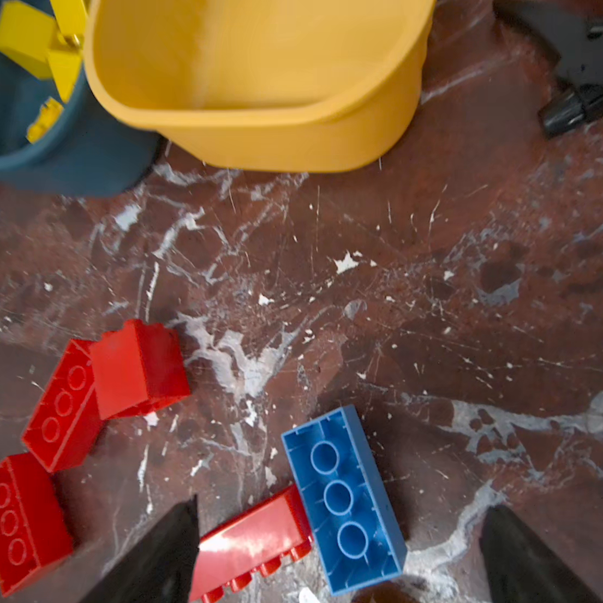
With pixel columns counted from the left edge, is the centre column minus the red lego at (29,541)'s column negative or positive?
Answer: positive
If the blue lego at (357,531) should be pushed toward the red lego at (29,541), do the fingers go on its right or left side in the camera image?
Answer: right
